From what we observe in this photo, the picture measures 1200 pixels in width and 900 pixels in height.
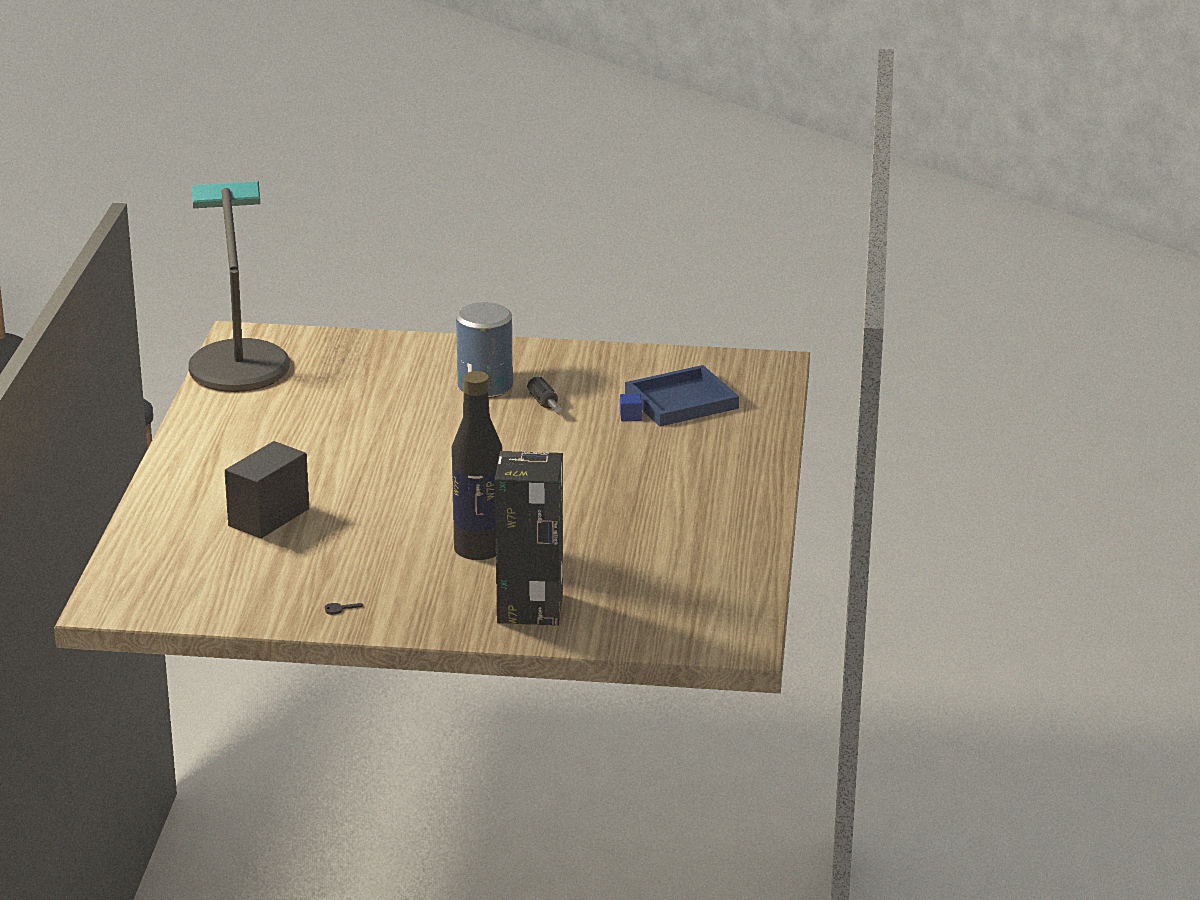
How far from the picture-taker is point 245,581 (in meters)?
3.24

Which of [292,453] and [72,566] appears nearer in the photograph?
[292,453]

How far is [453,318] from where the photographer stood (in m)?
5.75

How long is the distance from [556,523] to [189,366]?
0.81m

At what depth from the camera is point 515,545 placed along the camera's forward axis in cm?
311.0

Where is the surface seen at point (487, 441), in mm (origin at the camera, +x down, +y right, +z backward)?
(-10, -132, -3220)

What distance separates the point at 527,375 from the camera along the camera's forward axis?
371.0 centimetres

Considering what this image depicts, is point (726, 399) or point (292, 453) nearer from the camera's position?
point (292, 453)

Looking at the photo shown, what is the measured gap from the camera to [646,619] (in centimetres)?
317.1

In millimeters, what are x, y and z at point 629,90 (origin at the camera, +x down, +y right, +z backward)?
(-904, 74, -6904)

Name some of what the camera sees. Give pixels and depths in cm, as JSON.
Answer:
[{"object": "bottle", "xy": [475, 472], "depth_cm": 322.8}, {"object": "screwdriver", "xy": [544, 394], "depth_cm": 361.3}]

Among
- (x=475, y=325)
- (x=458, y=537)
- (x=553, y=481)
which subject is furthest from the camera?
(x=475, y=325)

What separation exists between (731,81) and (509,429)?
3.38 m

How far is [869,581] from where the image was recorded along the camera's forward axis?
15.871 ft

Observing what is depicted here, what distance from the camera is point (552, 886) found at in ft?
13.37

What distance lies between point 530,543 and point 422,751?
133.9cm

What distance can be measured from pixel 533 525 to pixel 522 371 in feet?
2.15

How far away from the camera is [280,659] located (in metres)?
3.14
